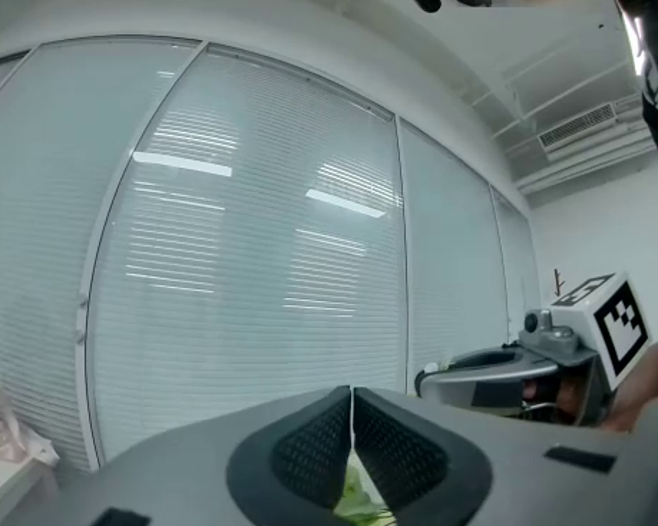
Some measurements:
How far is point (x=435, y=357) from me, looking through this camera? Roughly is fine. 87 centimetres
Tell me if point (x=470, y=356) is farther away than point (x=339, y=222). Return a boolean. False
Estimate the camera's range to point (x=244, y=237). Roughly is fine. 68 centimetres
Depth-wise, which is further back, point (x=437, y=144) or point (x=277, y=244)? Point (x=437, y=144)
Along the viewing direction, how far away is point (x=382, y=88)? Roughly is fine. 120 centimetres
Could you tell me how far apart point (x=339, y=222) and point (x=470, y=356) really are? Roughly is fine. 72 centimetres
